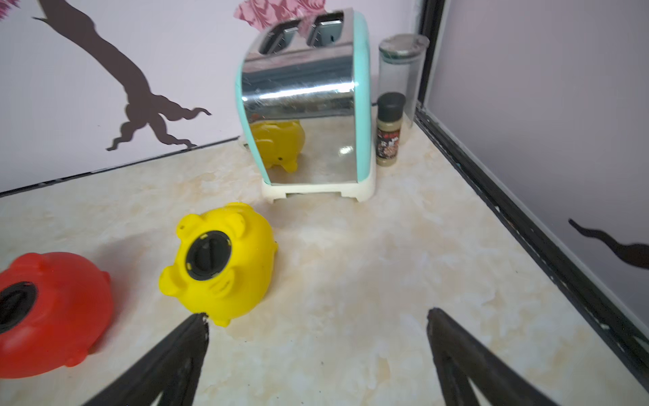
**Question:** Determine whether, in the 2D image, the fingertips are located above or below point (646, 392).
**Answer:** The fingertips appear above point (646, 392) in the 2D image.

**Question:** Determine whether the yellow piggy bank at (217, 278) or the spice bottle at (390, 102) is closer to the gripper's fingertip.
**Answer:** That's the yellow piggy bank.

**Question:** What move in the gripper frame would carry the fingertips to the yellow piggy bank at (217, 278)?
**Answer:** It's 9.5 cm left, 7.5 cm down and 9.8 cm forward.

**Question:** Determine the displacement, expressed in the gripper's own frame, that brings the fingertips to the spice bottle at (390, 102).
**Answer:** Using the gripper's own axes, the move from the fingertips to the spice bottle at (390, 102) is 10.8 cm right, 5.2 cm up and 29.8 cm forward.

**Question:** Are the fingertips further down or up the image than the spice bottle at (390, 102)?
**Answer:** The fingertips are further down in the image.

